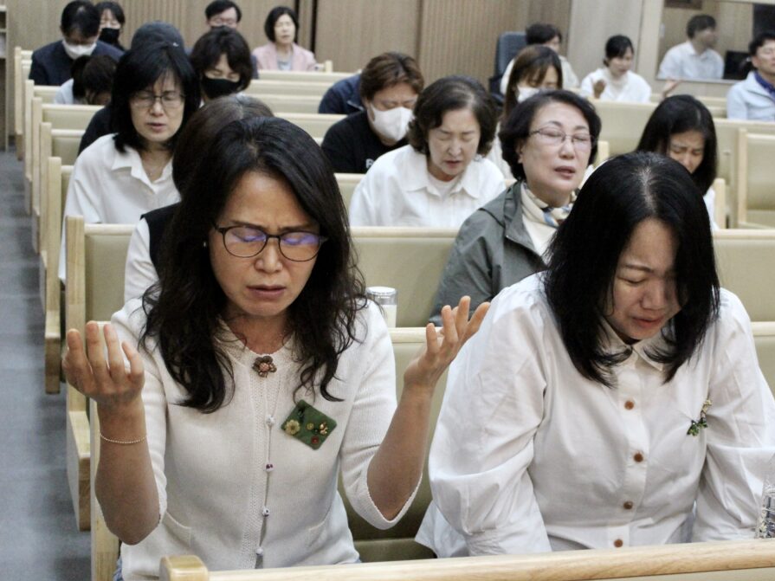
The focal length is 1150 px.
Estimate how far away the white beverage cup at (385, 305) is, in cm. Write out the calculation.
Opposite edges: (389, 287), (389, 328)
Physical size ≈ 10.1 cm
Apparent size = 328 - 287 = 41 px
Depth = focal length × physical size / apparent size = 1150 × 10.1 / 41 = 283.3 cm
